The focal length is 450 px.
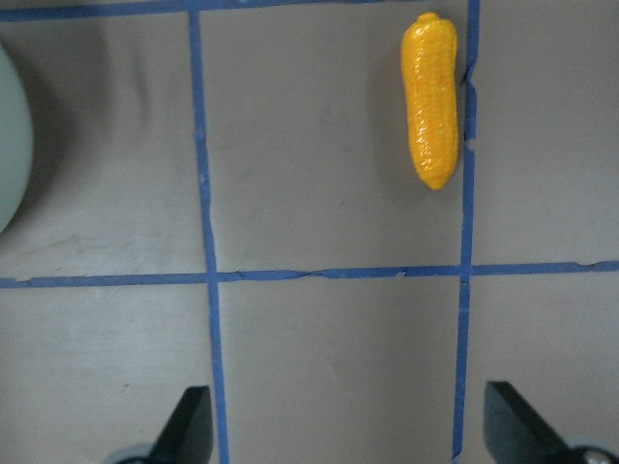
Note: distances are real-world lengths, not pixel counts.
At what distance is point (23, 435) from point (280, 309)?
0.305 meters

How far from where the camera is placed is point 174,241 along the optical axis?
0.416m

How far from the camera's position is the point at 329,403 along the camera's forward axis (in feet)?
1.458

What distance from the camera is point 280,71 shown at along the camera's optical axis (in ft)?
1.266

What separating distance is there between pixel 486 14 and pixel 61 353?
1.646ft

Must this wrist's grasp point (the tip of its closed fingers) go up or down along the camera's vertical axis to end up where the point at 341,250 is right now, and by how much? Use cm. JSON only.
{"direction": "up", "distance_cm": 4.0}

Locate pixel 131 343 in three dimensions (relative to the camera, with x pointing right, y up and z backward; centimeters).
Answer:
(-18.0, -11.2, -43.7)

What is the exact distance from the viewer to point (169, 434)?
0.378 feet

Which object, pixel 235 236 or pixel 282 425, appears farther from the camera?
pixel 282 425

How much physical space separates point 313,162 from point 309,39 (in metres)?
0.104

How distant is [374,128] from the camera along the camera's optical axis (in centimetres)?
39.3

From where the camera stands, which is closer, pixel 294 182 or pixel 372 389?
pixel 294 182

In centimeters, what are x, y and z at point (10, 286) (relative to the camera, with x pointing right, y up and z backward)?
(-29.4, -5.6, -42.9)

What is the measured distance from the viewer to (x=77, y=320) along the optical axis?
0.434 meters

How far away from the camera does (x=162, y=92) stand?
39.1 cm

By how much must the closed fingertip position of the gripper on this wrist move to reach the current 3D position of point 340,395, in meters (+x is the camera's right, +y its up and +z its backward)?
(0.015, -0.105, -0.283)

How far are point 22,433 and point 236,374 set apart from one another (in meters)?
0.237

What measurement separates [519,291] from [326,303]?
0.181 meters

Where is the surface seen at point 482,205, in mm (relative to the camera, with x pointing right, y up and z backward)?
(151, 21, -404)

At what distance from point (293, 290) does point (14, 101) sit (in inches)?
11.28

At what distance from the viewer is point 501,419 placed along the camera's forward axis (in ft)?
0.430

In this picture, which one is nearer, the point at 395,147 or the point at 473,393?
the point at 395,147

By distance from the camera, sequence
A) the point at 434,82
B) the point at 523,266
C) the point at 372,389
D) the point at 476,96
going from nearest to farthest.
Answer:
the point at 434,82 → the point at 476,96 → the point at 523,266 → the point at 372,389

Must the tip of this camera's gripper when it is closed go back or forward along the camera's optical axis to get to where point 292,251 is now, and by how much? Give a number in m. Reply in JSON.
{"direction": "forward", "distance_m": 0.256}

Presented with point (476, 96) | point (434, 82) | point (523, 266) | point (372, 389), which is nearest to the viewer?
point (434, 82)

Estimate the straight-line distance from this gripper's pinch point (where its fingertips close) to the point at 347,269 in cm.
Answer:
26.0

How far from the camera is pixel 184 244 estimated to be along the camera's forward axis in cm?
41.7
